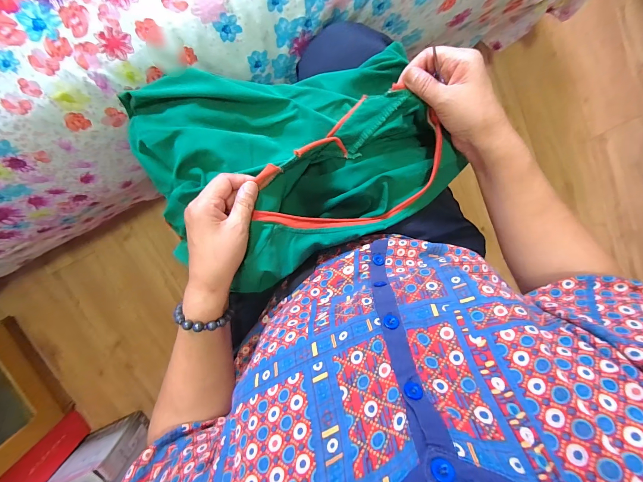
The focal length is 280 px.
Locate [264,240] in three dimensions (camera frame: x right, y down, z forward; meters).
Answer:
(-0.063, -0.001, 0.317)

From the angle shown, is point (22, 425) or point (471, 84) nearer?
point (471, 84)

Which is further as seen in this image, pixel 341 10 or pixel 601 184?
pixel 601 184

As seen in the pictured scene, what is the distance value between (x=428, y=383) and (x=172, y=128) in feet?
1.17

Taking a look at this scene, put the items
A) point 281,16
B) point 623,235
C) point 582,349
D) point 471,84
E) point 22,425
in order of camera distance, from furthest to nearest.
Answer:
point 623,235
point 22,425
point 281,16
point 471,84
point 582,349

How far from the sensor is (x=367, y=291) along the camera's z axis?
10.98 inches

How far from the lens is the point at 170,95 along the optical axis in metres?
0.33

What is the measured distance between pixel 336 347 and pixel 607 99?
1.19 metres

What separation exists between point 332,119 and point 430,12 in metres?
0.26

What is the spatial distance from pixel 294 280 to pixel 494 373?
0.23m

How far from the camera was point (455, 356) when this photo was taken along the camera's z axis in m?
0.21

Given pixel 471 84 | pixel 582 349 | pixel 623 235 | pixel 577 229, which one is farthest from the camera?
pixel 623 235

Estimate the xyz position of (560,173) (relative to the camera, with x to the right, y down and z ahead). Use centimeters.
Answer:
(74.2, -20.9, 88.6)

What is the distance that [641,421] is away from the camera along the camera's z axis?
0.16 meters

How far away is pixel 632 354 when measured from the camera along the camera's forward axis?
0.20 metres

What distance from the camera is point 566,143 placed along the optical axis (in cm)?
88.4

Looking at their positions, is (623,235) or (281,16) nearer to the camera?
(281,16)

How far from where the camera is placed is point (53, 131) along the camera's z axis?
1.234ft

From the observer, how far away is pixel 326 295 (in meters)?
0.30

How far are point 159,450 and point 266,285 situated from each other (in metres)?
0.20

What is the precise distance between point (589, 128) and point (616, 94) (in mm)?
126

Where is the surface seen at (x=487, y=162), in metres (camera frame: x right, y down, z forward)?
(0.177, -0.084, 0.304)

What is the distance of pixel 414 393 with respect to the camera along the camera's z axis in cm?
20.1
